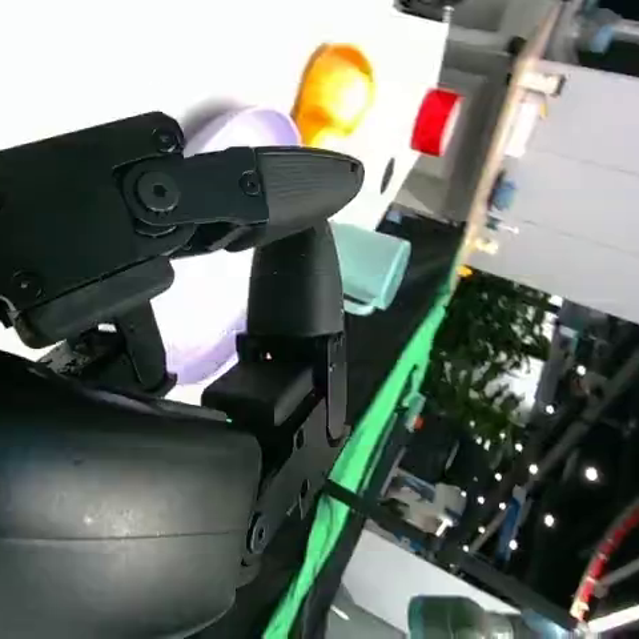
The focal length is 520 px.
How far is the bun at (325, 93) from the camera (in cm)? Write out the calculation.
Real span ≈ 6.0 cm
Opposite edges: (300, 86), (370, 107)
Span in the image = sqrt((370 - 300)^2 + (107 - 86)^2) = 73 px
Distance = focal length * real span / span in the image = 520 * 6.0 / 73 = 42.7 cm
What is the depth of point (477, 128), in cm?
221.5
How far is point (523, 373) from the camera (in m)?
4.30
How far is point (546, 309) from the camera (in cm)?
411.7
